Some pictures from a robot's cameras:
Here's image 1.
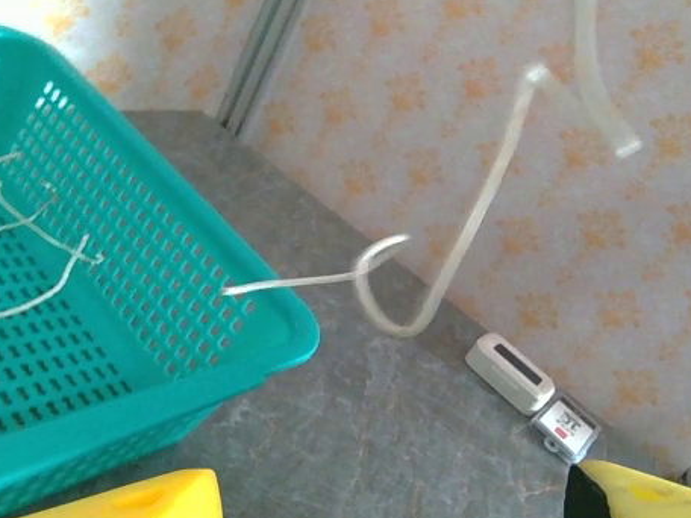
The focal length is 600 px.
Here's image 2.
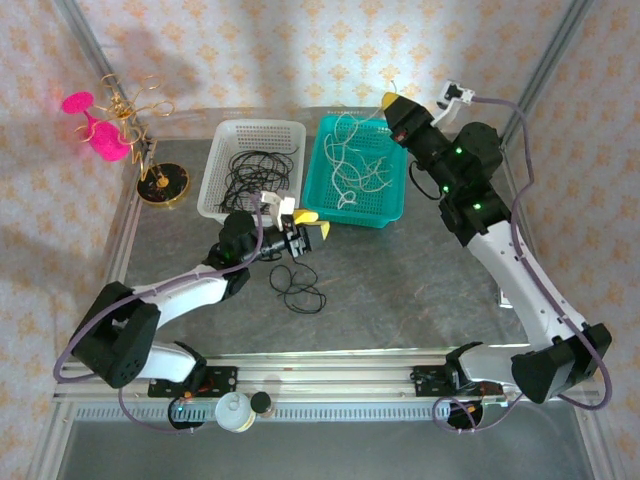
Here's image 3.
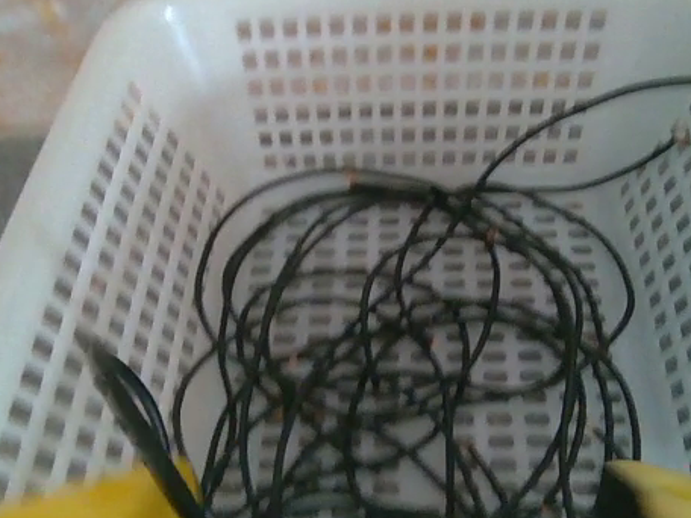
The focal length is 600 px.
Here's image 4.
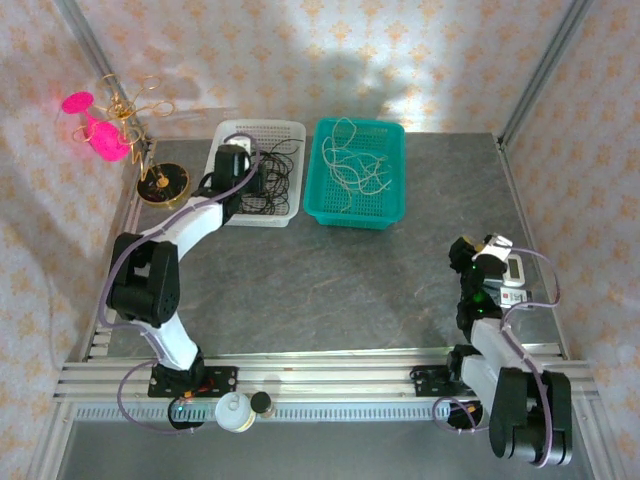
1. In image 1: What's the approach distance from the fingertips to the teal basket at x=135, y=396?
about 0.117 m
